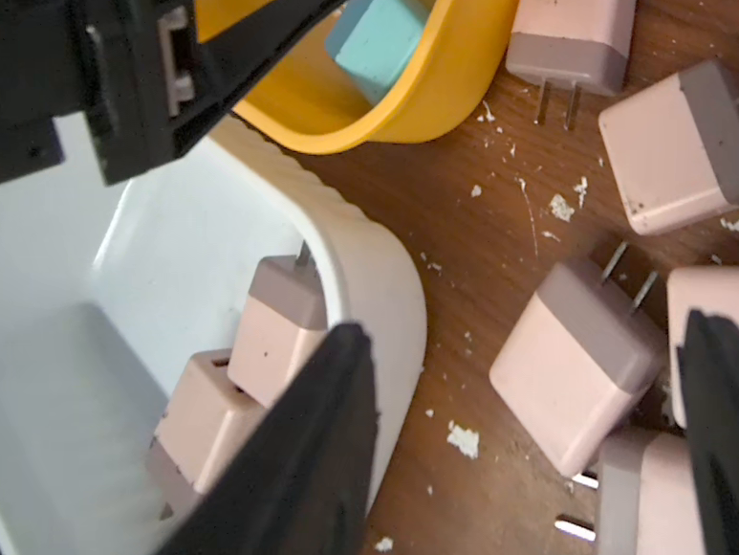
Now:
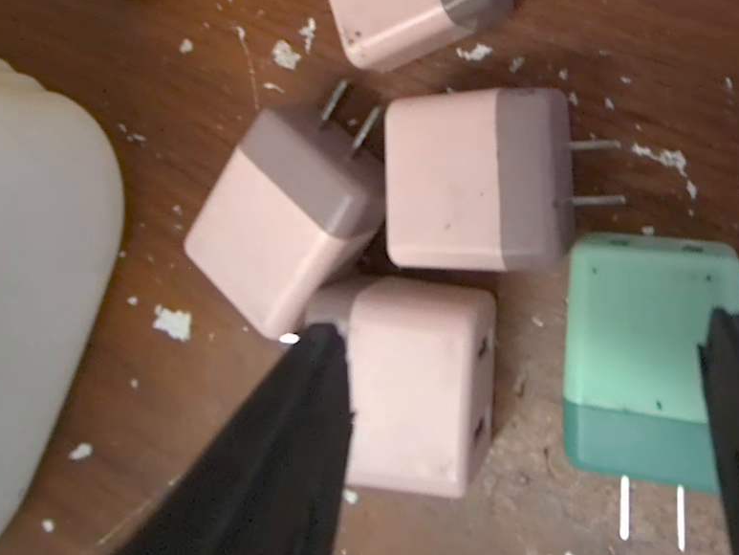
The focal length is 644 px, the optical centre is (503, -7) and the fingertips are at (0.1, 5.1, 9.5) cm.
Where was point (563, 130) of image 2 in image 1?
out of view
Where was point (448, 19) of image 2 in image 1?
[723, 199]
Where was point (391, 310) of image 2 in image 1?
[677, 469]
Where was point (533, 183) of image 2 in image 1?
out of view
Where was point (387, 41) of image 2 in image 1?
[667, 214]
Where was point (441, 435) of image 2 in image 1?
out of view
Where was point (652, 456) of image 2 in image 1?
out of view
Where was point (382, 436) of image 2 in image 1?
out of view
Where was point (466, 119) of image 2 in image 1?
out of view
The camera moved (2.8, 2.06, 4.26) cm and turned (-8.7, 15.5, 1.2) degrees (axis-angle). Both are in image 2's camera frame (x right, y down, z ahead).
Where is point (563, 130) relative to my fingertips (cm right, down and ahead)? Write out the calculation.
Same point in image 1: out of view, so can't triangulate
Estimated depth ~ 18.0 cm
Right of the camera ~ 1.7 cm
Down from the camera ~ 3.6 cm
From the fingertips = (right, down, depth) - fingertips = (1.7, 3.6, 18.0) - (0.1, 5.1, 9.5) = (1.6, -1.5, 8.5) cm
If I closed now, would that point be between the fingertips? no
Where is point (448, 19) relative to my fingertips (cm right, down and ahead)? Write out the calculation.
Same point in image 1: (723, 199)
Lens distortion: small
With the camera's turn undone = (723, 199) rotated by (8.7, -15.5, -1.2) degrees = (539, 85)
Disparity in x = 539 - 448 = 91 px
Pixels from centre = 539 - 503 = 36 px
Depth = (focal length * move right - pixels from centre * move ahead) / disparity = (644 * 2.8 - 36 * 4.26) / 91 = (1803.2 - 153.36) / 91 = 1649.84 / 91 = 18.1 cm
Right of the camera = (x - centre x) * depth / focal length = (448 - 503) * 18.1 / 644 = -1.5 cm
Down from the camera = (y - centre y) * depth / focal length = (19 - (-7)) * 18.1 / 644 = 0.7 cm
From the fingertips = (right, down, depth) - fingertips = (-1.5, 0.7, 18.1) - (0.1, 5.1, 9.5) = (-1.6, -4.4, 8.6) cm
If I closed now, would that point be between the fingertips? no
